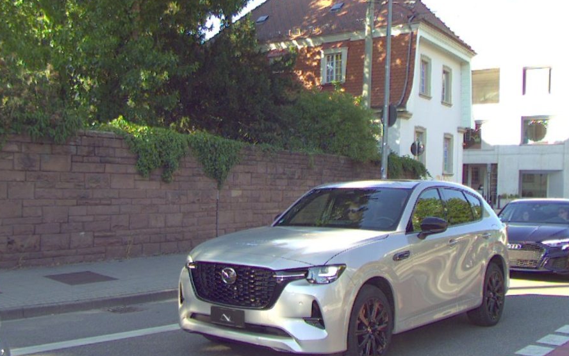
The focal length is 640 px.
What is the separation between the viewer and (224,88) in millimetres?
18951

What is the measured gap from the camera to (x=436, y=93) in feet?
98.5

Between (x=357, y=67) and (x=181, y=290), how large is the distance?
2289cm

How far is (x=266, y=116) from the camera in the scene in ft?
63.7

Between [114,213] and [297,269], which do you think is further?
[114,213]

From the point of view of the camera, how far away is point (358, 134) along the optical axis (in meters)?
20.5

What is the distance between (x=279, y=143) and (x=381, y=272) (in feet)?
40.0

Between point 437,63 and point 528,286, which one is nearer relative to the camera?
point 528,286

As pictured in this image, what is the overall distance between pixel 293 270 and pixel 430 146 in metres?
25.2

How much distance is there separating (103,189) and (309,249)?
7.33 metres

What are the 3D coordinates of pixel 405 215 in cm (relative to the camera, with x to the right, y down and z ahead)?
(115, 36, 640)

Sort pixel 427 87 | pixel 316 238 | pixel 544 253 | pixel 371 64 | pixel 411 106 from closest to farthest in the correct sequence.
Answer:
pixel 316 238 < pixel 544 253 < pixel 371 64 < pixel 411 106 < pixel 427 87

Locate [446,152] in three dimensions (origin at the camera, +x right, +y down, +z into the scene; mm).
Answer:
(7690, -1133, 31985)

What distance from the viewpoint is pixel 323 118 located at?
813 inches

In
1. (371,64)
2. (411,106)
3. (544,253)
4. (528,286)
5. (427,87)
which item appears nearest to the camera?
(528,286)

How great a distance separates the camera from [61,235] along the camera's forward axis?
11034mm

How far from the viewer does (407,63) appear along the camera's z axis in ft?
88.2

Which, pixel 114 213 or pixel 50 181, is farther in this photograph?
pixel 114 213

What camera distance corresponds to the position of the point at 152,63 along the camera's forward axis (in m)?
14.4

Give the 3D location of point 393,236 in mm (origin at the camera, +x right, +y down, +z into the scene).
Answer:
(989, 523, 6055)

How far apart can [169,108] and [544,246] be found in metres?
9.95

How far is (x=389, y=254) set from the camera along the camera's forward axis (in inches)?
228

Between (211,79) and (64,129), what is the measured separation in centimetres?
941
